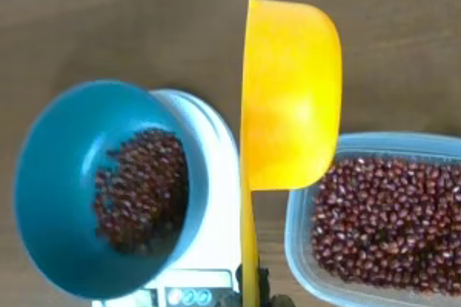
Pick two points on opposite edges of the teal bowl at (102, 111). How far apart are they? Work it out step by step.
Physical size ≈ 16.2 cm
Edge pixels: (38, 118), (171, 262)
Apparent size = √((171 - 38)² + (262 - 118)²) = 196 px
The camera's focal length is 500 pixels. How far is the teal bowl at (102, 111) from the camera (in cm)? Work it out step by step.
Depth = focal length · physical size / apparent size = 500 · 16.2 / 196 = 41.3 cm
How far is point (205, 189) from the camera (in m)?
0.388
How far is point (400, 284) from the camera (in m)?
0.353
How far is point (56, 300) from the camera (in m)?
0.507
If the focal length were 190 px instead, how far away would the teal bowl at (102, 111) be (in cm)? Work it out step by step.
Depth = focal length · physical size / apparent size = 190 · 16.2 / 196 = 15.7 cm
